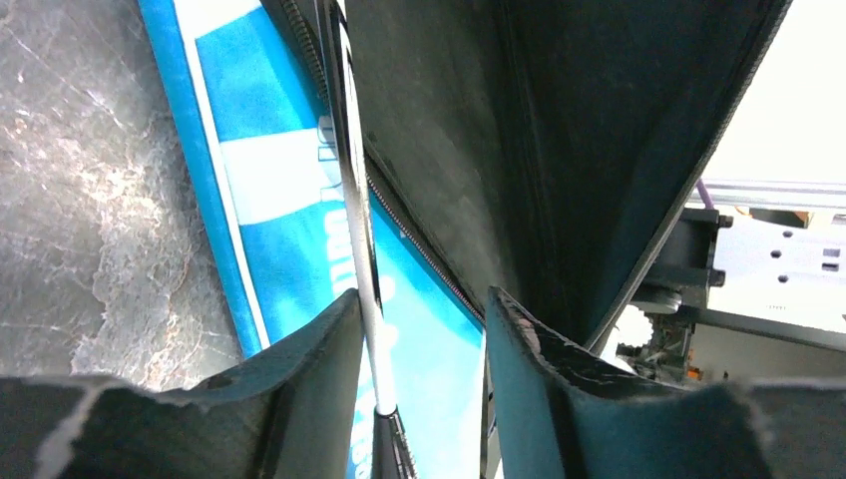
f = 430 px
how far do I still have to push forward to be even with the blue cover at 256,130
1.5 in
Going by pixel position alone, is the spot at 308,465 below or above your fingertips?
below
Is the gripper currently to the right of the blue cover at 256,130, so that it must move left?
yes
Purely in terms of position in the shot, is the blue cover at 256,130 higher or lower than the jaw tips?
higher
